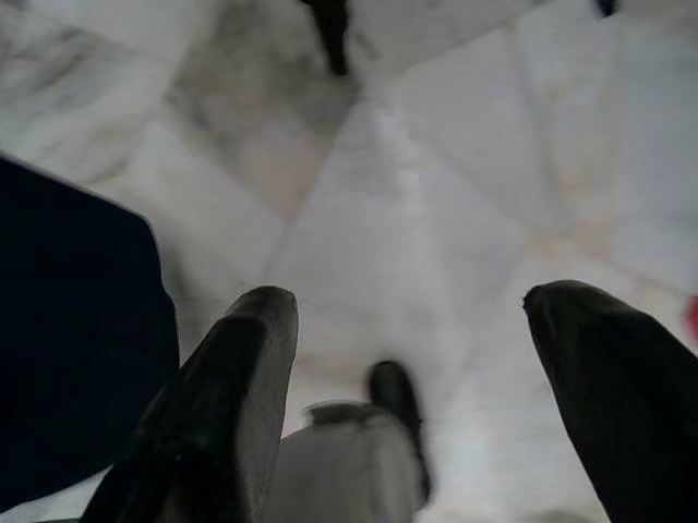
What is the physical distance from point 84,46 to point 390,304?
0.765 metres

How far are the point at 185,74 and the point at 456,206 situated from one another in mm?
552

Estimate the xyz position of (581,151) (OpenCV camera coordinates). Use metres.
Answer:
(0.330, -0.149, 0.618)

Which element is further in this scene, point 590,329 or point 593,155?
point 593,155

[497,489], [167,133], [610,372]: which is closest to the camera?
[610,372]

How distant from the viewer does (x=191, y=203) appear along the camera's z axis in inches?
29.84

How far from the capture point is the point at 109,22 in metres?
0.830

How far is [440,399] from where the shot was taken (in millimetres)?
599

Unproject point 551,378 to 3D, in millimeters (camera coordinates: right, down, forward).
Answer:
(43, 26, 92)

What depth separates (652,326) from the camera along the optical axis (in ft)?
0.237

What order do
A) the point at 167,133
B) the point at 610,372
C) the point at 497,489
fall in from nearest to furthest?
the point at 610,372 < the point at 497,489 < the point at 167,133

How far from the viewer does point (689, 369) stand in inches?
2.49

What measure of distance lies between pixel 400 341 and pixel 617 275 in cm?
30.9

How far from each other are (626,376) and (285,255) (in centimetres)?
62.4

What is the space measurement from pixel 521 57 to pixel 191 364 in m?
0.712

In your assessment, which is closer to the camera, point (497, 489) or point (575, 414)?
point (575, 414)

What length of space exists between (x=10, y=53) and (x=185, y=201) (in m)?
0.490

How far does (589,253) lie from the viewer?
0.600 meters

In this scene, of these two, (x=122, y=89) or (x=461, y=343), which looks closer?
(x=461, y=343)

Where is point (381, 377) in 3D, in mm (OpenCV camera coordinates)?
(43, 163, 590)

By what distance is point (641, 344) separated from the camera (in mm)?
68

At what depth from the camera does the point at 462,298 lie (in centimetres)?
61.2

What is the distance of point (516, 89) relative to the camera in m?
0.638
